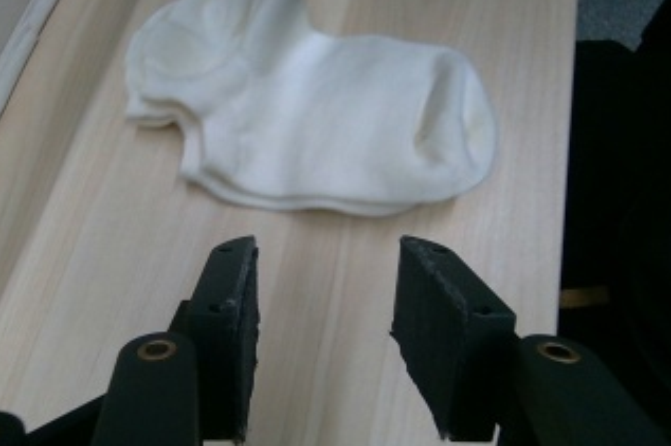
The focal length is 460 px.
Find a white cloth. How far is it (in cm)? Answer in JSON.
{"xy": [329, 121], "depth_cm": 19.8}
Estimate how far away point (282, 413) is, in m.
0.163
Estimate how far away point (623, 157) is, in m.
0.279
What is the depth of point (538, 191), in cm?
18.5
